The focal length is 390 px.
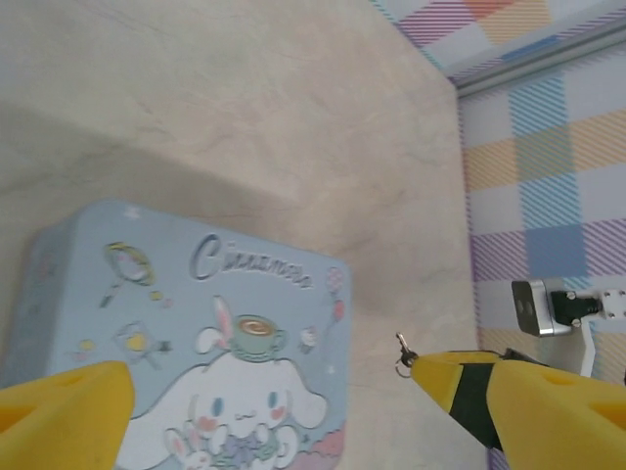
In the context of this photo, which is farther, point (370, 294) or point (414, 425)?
point (414, 425)

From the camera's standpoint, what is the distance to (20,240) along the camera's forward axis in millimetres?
187

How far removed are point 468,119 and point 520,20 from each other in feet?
0.680

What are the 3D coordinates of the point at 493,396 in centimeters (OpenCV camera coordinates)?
(4.5, 3.9, 9.2)

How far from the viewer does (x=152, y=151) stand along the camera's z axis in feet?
0.806

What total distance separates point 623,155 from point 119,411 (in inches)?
30.45

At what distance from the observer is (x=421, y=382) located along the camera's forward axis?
282 mm

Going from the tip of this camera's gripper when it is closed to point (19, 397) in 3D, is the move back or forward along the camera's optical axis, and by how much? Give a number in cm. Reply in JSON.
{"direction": "back", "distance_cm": 2.1}

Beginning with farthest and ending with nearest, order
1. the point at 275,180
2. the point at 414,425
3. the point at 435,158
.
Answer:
1. the point at 435,158
2. the point at 414,425
3. the point at 275,180

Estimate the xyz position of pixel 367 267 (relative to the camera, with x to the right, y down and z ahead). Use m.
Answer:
(0.066, 0.034, 0.421)

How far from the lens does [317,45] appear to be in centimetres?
39.7

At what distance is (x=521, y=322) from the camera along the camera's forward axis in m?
0.298

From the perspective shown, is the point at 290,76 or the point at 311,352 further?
the point at 290,76

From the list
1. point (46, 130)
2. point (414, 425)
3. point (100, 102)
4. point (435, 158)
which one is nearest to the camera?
point (46, 130)

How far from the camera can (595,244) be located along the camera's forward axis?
62.0cm

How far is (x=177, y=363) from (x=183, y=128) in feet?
0.548

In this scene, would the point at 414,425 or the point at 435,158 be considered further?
the point at 435,158

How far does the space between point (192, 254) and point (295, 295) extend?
2.79 inches

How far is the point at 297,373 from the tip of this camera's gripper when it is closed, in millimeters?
129

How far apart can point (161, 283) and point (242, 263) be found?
0.144 ft

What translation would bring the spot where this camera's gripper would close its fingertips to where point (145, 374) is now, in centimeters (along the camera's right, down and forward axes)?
(-6.5, 2.0, 5.9)

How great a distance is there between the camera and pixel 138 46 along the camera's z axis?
246 mm

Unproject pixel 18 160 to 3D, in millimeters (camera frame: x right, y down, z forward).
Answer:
(-145, -38, 190)

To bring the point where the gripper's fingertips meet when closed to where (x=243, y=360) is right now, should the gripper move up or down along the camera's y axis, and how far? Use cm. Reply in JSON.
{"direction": "down", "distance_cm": 2.6}

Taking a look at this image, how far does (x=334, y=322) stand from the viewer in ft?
0.803

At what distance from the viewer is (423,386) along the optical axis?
11.04 inches

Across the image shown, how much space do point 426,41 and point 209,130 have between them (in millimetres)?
507
